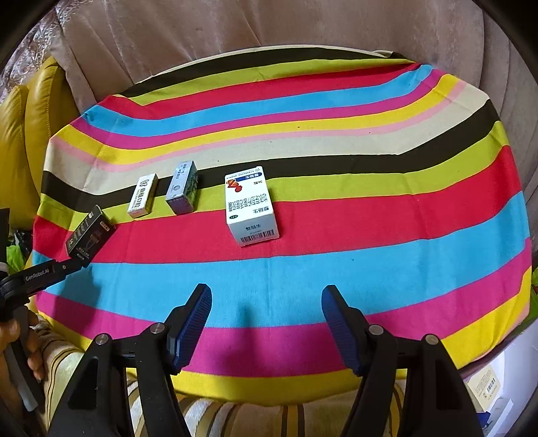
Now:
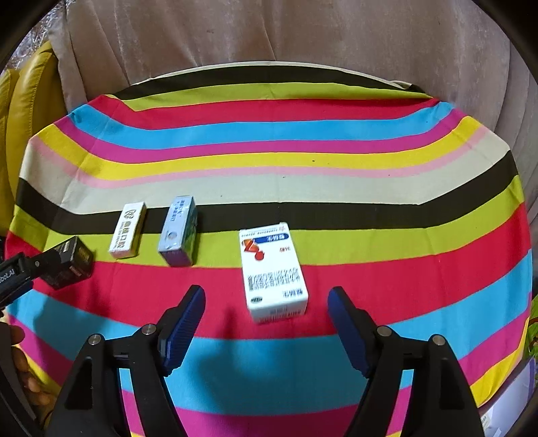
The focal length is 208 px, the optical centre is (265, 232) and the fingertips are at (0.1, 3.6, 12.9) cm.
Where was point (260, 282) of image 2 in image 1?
[237, 205]
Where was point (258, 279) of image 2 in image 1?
[236, 203]
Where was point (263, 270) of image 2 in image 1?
[240, 197]
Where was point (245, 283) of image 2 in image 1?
[227, 207]
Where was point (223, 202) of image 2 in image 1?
[219, 165]
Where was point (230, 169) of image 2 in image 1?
[226, 141]
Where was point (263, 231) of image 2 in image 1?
[243, 173]
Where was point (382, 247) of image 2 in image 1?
[357, 187]
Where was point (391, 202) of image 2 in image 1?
[369, 153]
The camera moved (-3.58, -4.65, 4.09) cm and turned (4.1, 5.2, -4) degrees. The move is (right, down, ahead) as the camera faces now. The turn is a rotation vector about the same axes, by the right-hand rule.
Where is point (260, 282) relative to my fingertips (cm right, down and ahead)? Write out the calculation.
Same point in image 1: (237, 205)
Lens distortion: small
Without the rotation = (237, 205) rotated by (-4.1, -5.2, 4) degrees = (219, 217)
Parallax in y = 217 − 282 = -65 px
Pixels from centre = 217 − 232 = -15 px
Depth = (focal length × move down − pixels from centre × move ahead) / parallax = (208 × (-4.65) − (-15) × 4.09) / (-65) = (-967.2 − (-61.35)) / (-65) = -905.85 / (-65) = 13.9 cm
Right of the camera = (x − centre x) × depth / focal length = (260 − 265) × 13.9 / 208 = -0.3 cm
Down from the camera = (y − centre y) × depth / focal length = (282 − 232) × 13.9 / 208 = 3.3 cm
From the fingertips = (right, down, depth) − fingertips = (-0.3, 3.3, 13.9) − (0.1, 3.6, 12.9) = (-0.4, -0.3, 1.0) cm
Would closing now pinch that exact spot? maybe
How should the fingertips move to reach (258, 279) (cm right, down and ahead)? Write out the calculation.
Same point in image 1: (236, 203)
Lens distortion: small
Without the rotation = (236, 203) rotated by (-4.1, -5.2, 4) degrees = (218, 215)
Parallax in y = 215 − 279 = -64 px
Pixels from centre = 215 − 232 = -17 px
Depth = (focal length × move down − pixels from centre × move ahead) / parallax = (208 × (-4.65) − (-17) × 4.09) / (-64) = (-967.2 − (-69.53)) / (-64) = -897.67 / (-64) = 14.0 cm
Right of the camera = (x − centre x) × depth / focal length = (258 − 265) × 14.0 / 208 = -0.5 cm
Down from the camera = (y − centre y) × depth / focal length = (279 − 232) × 14.0 / 208 = 3.2 cm
From the fingertips = (right, down, depth) − fingertips = (-0.5, 3.2, 14.0) − (0.1, 3.6, 12.9) = (-0.6, -0.4, 1.1) cm
Would closing now pinch that exact spot? maybe
